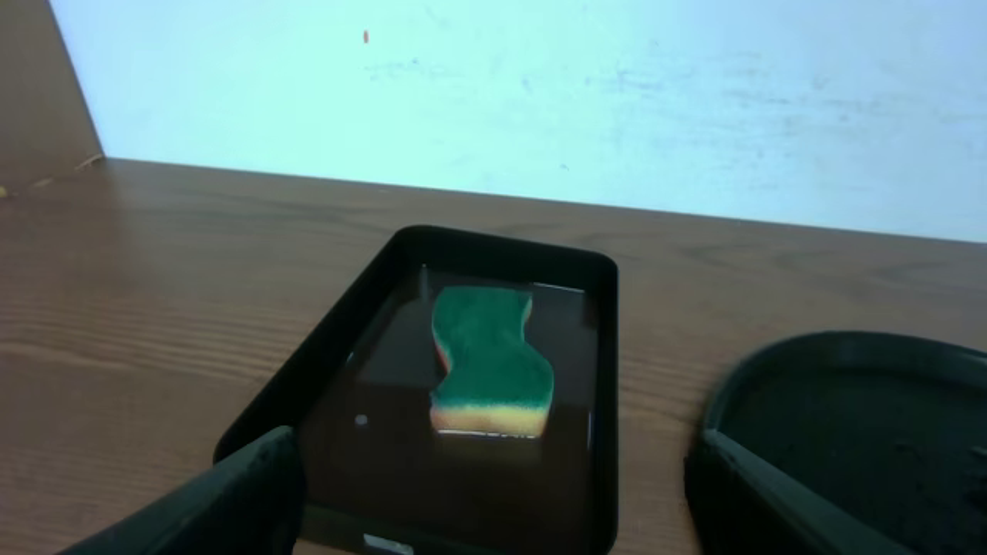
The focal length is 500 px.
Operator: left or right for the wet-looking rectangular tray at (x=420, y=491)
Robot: left
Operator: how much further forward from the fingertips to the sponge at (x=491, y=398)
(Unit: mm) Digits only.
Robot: 156
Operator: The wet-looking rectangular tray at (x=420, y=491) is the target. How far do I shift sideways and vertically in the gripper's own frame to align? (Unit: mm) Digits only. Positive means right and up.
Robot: -40, -146
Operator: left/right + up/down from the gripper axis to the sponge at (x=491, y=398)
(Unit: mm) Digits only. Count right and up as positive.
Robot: -3, -115
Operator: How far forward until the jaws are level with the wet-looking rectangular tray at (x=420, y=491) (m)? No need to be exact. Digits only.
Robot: 0.12
